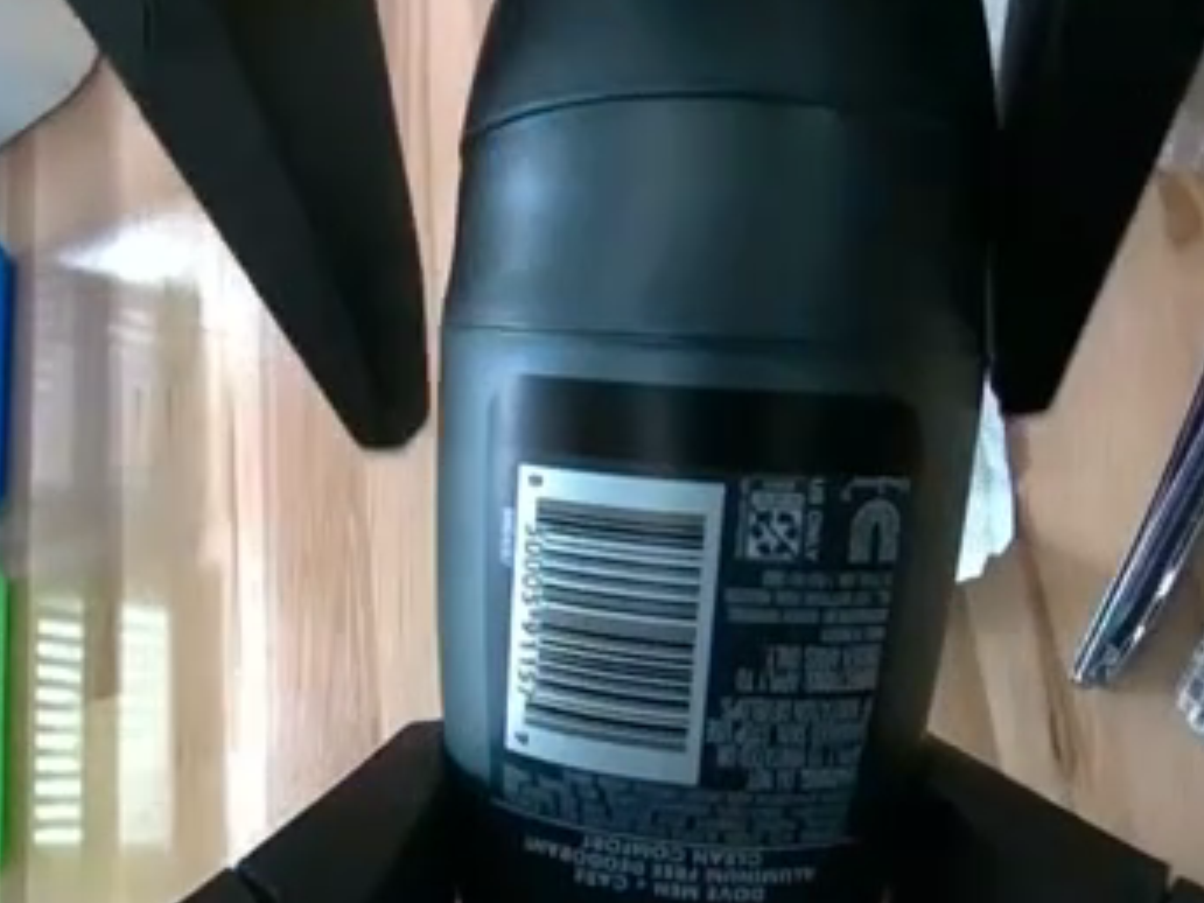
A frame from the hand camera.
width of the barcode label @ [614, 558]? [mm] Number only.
15
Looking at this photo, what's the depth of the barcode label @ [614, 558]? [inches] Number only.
3.2
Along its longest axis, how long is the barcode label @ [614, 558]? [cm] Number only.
2.2
